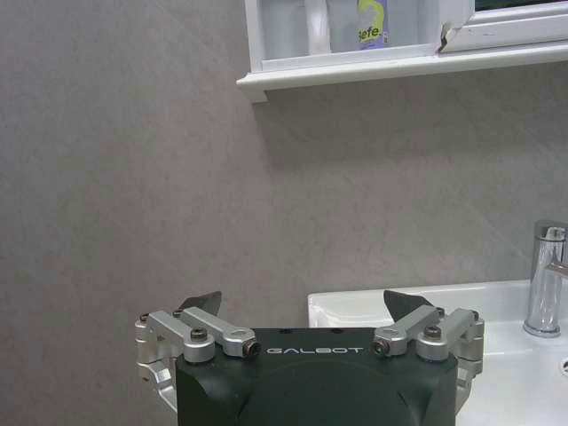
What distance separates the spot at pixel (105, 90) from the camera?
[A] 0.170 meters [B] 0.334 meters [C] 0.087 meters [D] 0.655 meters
[D]

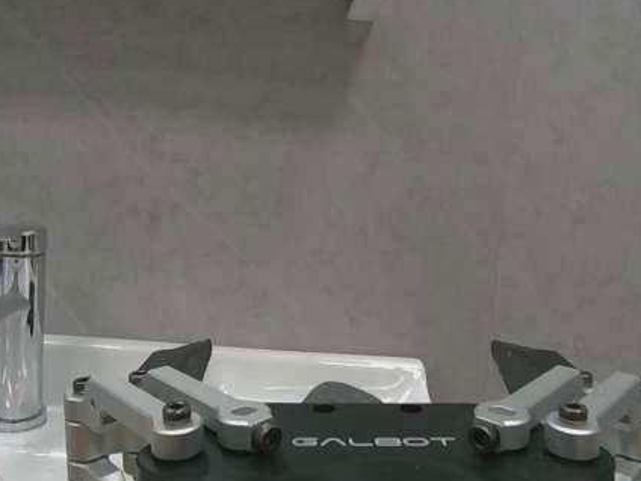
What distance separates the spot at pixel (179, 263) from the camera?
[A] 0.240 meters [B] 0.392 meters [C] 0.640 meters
[C]

